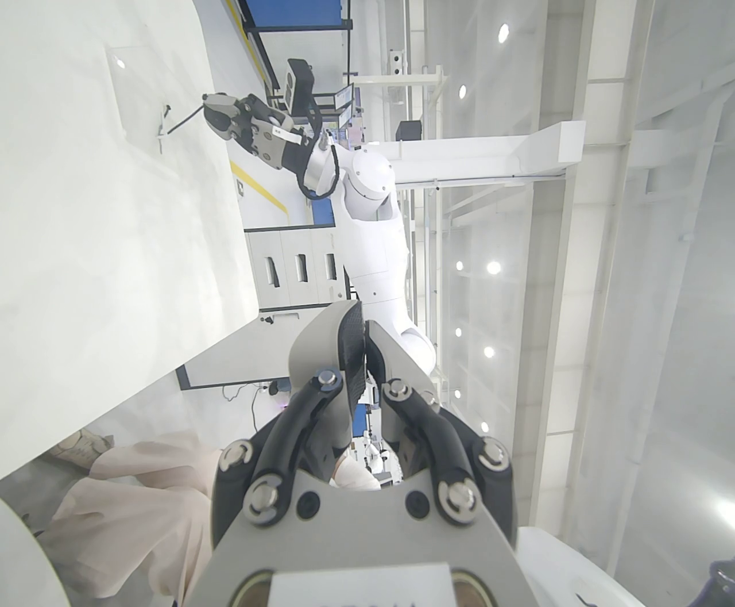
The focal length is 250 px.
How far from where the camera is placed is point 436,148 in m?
2.437

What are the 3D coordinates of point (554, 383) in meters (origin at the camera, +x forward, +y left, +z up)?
(2.615, -2.031, -0.804)

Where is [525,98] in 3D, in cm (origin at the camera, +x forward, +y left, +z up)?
(254.6, -167.8, 207.7)

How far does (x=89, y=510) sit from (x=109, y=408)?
1.460 ft

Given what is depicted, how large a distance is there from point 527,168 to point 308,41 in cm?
220.0

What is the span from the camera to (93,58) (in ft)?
0.836

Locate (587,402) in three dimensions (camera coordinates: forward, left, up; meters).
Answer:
(2.587, -2.343, -0.983)

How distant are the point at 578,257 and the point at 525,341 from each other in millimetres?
983

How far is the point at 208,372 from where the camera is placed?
1.068 meters

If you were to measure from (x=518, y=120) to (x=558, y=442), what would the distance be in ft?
11.247

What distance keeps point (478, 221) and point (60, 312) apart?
12.883 feet

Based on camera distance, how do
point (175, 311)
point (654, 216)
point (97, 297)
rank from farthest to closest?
point (654, 216), point (175, 311), point (97, 297)

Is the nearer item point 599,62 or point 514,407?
point 599,62

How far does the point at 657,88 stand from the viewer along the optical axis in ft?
6.477

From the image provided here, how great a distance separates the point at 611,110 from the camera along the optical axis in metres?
2.135

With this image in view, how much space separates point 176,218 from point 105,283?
14.7 centimetres

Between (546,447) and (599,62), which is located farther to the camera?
(546,447)

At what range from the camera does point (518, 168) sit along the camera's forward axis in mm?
2520

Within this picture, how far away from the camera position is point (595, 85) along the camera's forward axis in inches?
83.04

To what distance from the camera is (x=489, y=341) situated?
3.376 metres

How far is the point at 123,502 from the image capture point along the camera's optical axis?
0.479m

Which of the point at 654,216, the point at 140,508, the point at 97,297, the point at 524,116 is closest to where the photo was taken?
the point at 97,297

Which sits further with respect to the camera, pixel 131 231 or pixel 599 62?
pixel 599 62
